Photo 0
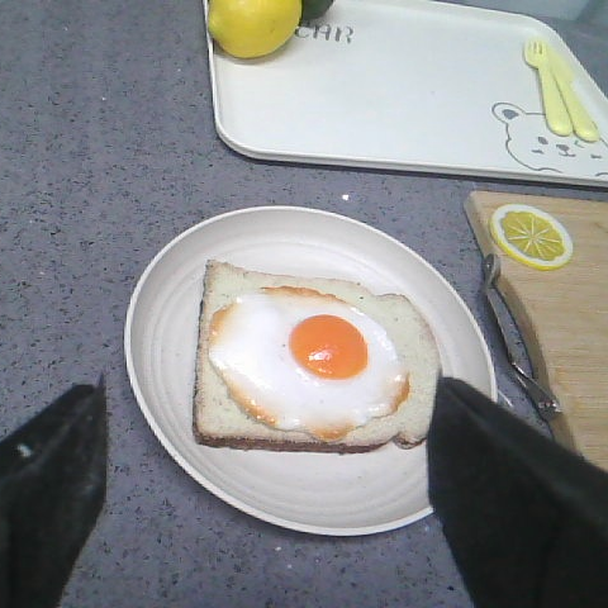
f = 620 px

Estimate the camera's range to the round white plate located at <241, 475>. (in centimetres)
Approximately 29.4 cm.
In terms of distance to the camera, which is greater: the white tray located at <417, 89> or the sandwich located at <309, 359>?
The white tray.
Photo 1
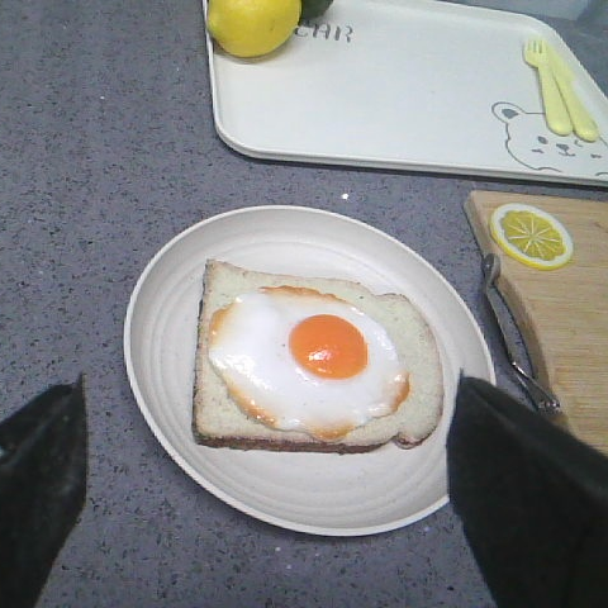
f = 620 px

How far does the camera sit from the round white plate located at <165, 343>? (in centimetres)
Approximately 32.8 cm.
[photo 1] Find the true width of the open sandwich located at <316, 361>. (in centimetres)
Approximately 13.2 cm.
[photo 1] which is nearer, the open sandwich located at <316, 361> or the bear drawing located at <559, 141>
The open sandwich.
